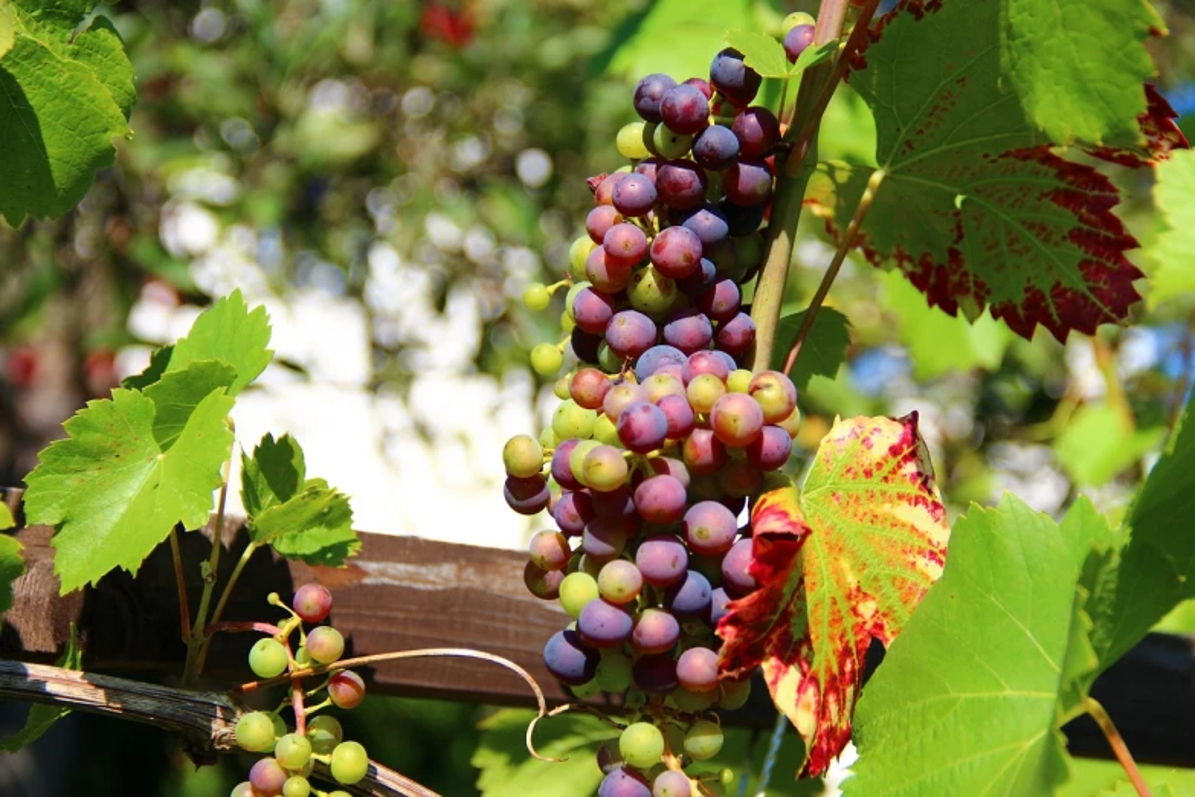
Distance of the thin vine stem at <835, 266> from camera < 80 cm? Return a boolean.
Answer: true
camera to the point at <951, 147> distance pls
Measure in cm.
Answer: ~51.6 cm
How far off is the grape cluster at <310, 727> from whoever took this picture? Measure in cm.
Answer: ~48.4 cm
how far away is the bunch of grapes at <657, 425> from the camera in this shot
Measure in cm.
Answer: ~43.7 cm
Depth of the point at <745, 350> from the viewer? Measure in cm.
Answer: ~48.4 cm
